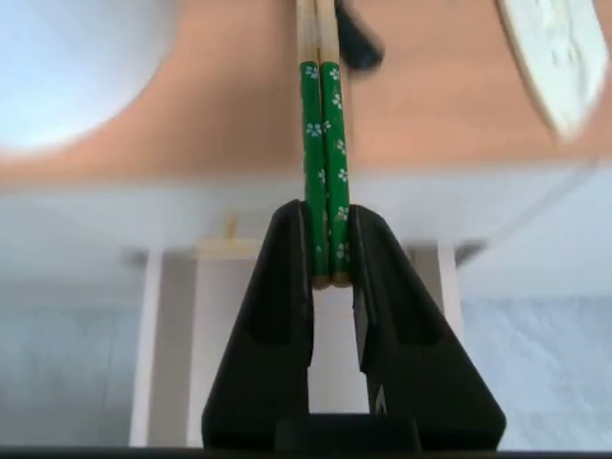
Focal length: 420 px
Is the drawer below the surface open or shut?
The drawer is open.
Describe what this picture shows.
A black gripper holds a pair of chopsticks with green, flower-patterned ends above an open drawer, with a light brown surface and some white objects behind.
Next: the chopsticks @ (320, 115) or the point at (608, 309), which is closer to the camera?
the chopsticks @ (320, 115)
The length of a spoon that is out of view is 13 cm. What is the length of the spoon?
The spoon is 13 cm long.
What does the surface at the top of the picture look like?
It is a light brown, wood-coloured surface with a pale front edge.
